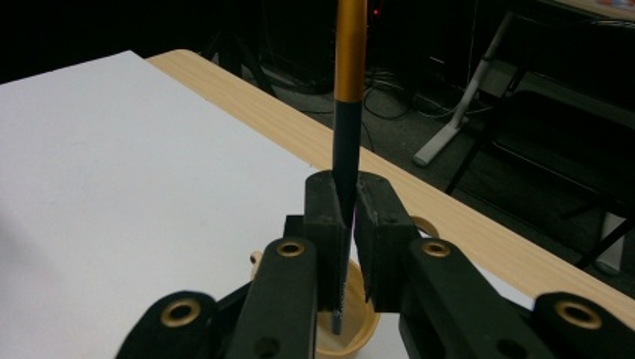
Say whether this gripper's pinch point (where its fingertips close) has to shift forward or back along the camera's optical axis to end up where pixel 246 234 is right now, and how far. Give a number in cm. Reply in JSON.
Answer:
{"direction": "forward", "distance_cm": 21.0}

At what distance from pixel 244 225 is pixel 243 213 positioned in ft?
0.052

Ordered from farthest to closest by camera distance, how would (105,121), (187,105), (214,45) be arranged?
(214,45) → (187,105) → (105,121)

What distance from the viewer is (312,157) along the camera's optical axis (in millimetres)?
441

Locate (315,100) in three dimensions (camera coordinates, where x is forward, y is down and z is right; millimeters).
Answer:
(1711, -417, -5)

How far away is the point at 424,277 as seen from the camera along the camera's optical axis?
61 millimetres

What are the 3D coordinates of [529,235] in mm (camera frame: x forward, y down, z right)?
(1235, 213, 816)

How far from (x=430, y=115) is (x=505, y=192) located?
1.798ft

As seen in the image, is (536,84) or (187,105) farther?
(536,84)

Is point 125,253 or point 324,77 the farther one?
point 324,77

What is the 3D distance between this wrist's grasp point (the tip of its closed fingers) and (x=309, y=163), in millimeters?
321

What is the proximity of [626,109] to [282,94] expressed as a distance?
136.8cm

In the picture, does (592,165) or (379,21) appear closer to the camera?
(592,165)

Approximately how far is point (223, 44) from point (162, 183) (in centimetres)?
124.3

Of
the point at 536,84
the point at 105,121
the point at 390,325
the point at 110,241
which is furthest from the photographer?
the point at 536,84

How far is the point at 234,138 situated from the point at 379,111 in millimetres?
1380

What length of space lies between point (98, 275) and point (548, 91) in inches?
53.58

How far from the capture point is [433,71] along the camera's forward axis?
1.834m

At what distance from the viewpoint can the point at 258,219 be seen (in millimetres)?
337

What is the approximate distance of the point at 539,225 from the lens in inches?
50.45

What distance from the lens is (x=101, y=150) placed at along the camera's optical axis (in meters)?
0.378

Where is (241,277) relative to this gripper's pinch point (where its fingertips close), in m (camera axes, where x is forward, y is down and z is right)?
(0.178, 0.079, -0.076)

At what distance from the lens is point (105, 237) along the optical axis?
0.302m

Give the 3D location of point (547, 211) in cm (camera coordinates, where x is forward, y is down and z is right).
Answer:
(133.6, 13.1, 95.8)

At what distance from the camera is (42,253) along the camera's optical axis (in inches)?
11.19

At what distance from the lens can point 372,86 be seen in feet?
6.105

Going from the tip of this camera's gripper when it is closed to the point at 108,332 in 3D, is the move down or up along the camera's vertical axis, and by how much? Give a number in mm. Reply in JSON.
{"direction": "down", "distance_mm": 109}
